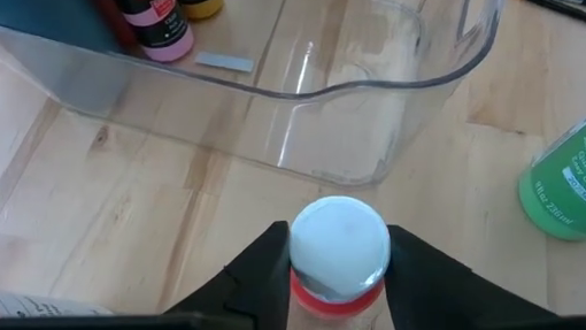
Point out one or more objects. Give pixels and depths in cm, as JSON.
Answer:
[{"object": "small red paint bottle", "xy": [336, 292], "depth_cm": 9.2}]

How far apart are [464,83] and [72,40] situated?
22.7 centimetres

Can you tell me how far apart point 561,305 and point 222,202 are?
180 mm

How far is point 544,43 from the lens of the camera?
0.244 meters

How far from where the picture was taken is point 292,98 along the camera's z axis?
130 millimetres

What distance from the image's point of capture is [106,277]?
19.3 centimetres

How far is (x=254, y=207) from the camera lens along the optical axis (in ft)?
0.675

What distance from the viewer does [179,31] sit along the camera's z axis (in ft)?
0.768

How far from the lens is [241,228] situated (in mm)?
201

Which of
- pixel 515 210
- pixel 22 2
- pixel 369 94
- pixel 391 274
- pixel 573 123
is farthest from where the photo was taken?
pixel 573 123

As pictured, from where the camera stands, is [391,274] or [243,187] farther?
[243,187]

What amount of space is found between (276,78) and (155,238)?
121 millimetres

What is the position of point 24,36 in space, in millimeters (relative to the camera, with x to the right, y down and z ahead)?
(-112, -54, 158)

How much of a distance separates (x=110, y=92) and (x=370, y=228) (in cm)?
15.1

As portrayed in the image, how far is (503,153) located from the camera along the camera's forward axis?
212mm

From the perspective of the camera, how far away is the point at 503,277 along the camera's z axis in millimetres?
183

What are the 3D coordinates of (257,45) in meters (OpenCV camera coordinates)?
(-0.024, -0.081, 0.254)

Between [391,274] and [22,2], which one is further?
[22,2]
